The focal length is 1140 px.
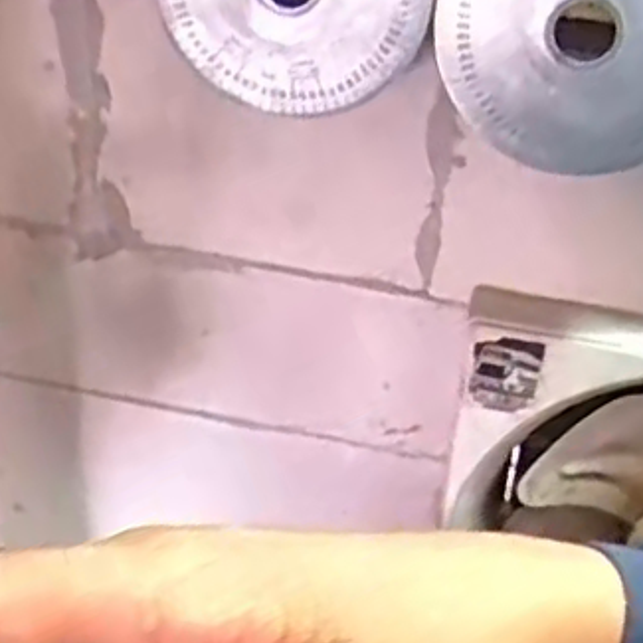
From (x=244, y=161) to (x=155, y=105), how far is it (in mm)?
74

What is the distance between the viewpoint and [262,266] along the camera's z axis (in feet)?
2.880

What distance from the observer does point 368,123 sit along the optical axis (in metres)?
0.797

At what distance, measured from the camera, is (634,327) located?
799mm

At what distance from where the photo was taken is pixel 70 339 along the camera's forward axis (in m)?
0.957

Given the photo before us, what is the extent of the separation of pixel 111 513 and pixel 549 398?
42.8 cm

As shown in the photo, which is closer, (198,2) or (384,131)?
(198,2)

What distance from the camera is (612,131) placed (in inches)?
25.61

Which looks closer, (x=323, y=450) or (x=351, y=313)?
(x=351, y=313)

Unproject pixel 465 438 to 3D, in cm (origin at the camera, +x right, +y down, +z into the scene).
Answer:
(10.7, 8.6, 84.3)

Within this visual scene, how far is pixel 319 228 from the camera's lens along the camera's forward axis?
851 mm

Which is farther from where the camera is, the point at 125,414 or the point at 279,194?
the point at 125,414

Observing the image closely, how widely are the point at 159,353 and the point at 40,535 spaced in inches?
9.56

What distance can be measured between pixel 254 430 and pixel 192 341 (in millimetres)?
97

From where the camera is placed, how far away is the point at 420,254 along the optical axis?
0.840 metres

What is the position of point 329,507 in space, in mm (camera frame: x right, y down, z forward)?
(7, 161, 991)

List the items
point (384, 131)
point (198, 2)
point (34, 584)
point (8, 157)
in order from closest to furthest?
point (34, 584) < point (198, 2) < point (384, 131) < point (8, 157)

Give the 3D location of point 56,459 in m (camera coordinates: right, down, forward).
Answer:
(-0.234, 0.122, 1.027)

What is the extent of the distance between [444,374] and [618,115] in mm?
291

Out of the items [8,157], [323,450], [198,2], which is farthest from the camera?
[323,450]

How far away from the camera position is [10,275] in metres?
0.934

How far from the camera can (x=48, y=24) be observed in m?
0.816

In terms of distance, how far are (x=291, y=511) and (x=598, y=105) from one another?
19.33 inches
